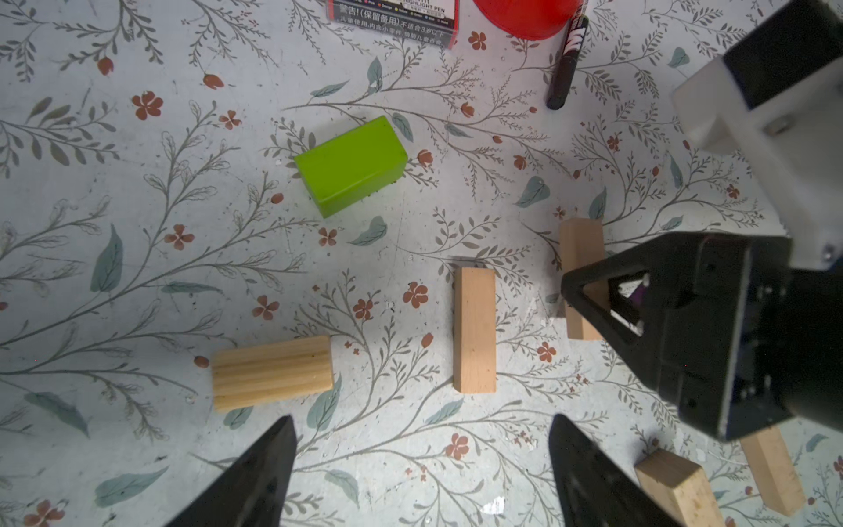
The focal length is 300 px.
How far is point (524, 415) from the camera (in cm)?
20.7
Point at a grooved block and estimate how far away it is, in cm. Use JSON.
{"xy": [271, 371], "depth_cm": 16.4}
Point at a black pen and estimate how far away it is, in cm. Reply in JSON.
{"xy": [565, 64], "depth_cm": 24.2}
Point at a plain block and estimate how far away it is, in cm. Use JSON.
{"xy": [474, 328], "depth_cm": 19.3}
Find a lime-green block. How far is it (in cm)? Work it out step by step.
Location: (351, 164)
Opposite edges: (307, 189), (400, 142)
Size in pixels = sqrt((400 - 307)^2 + (189 - 142)^2) = 104 px
Real size ≈ 6.2 cm
Distance = focal length * real size / size in pixels = 300 * 6.2 / 104 = 17.9 cm
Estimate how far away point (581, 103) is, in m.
0.26
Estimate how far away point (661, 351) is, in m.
0.13
